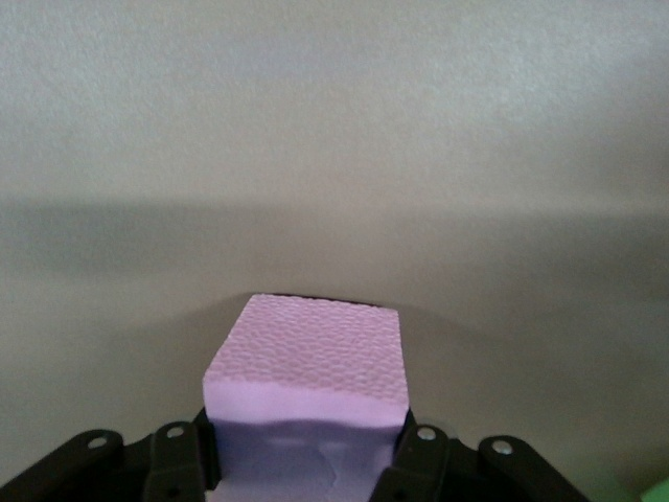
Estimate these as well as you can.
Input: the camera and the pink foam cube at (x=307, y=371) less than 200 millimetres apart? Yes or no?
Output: Yes.
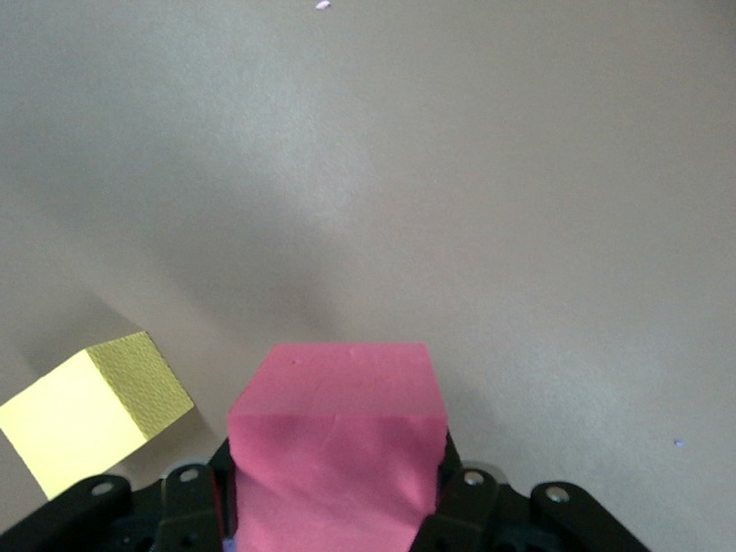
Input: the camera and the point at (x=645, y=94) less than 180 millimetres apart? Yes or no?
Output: No.
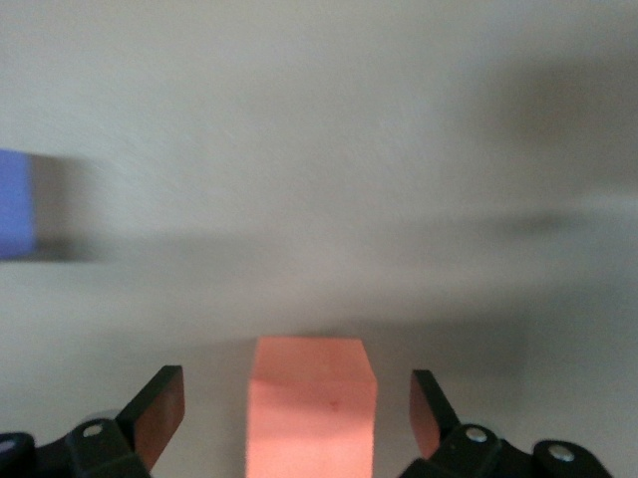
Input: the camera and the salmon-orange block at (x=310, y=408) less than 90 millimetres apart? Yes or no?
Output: No.
